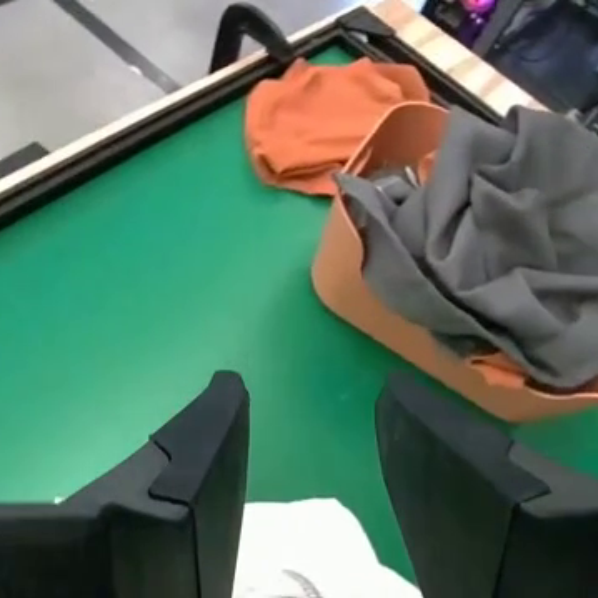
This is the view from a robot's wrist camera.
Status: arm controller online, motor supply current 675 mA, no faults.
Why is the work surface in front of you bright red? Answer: The work surface is actually green, not red.
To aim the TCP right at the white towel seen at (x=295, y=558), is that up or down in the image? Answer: Down
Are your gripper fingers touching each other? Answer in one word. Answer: No
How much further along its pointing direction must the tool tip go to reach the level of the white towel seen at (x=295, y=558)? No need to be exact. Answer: Approximately 12 cm
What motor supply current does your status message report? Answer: The reported motor supply current is 675 mA.
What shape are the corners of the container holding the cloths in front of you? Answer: Rounded
